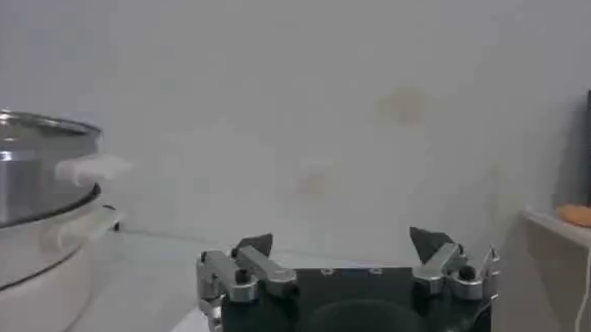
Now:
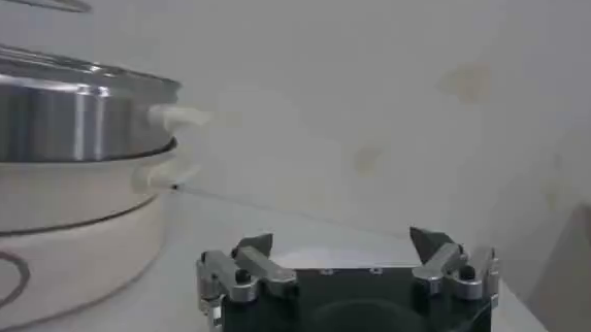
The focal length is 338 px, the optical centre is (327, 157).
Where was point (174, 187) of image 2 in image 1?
[118, 227]
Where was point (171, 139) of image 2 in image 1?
[93, 187]
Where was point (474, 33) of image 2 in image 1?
[406, 59]
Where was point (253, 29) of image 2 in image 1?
[189, 64]
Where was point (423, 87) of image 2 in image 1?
[361, 112]
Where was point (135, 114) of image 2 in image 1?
[42, 173]
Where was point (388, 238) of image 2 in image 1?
[338, 262]
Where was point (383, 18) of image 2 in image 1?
[317, 48]
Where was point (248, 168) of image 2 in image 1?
[193, 202]
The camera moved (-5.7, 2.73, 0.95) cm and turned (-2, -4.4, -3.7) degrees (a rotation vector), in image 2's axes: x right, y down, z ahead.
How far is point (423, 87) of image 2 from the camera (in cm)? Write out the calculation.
In image 1: (361, 112)
Lens distortion: small
Corrected for the turn = (361, 112) rotated by (2, 4.4, 3.7) degrees = (391, 103)
Shift in x = 391 - 423 = -32 px
Pixels from centre = 391 - 327 = 64 px
Depth = (focal length × move right - pixels from centre × move ahead) / shift = (338 × (-5.7) - 64 × 0.95) / (-32) = (-1926.6 - 60.8) / (-32) = -1987.4 / (-32) = 62.1 cm
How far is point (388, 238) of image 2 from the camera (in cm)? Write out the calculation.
In image 1: (338, 262)
Lens distortion: small
Corrected for the turn = (338, 262) rotated by (2, 4.4, 3.7) degrees = (357, 251)
Shift in x = 357 - 388 = -31 px
Pixels from centre = 357 - 327 = 30 px
Depth = (focal length × move right - pixels from centre × move ahead) / shift = (338 × (-5.7) - 30 × 0.95) / (-31) = (-1926.6 - 28.5) / (-31) = -1955.1 / (-31) = 63.1 cm
